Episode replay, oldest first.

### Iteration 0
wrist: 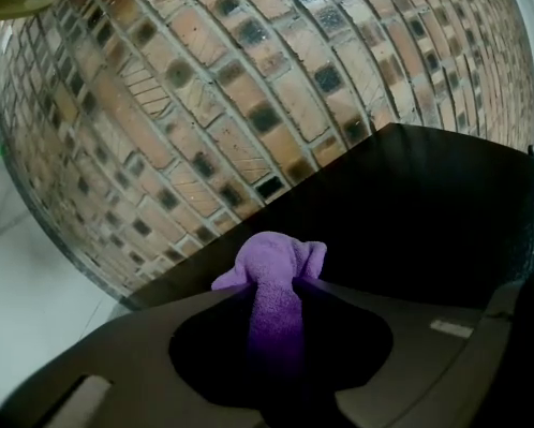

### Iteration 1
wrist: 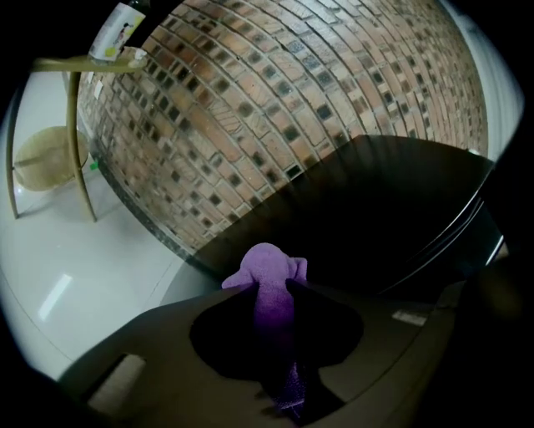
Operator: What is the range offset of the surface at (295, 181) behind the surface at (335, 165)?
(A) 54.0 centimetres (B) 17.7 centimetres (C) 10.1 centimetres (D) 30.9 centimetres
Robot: (C) 10.1 centimetres
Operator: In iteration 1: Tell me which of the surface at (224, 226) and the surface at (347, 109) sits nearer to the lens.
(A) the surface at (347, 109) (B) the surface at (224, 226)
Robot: (A) the surface at (347, 109)
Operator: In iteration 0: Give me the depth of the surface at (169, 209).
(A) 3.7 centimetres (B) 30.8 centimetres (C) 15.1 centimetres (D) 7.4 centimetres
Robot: (B) 30.8 centimetres
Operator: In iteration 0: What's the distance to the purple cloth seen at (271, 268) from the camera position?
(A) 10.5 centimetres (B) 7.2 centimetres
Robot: (A) 10.5 centimetres
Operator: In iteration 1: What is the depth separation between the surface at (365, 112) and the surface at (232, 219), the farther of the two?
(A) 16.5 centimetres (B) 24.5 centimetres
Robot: (B) 24.5 centimetres
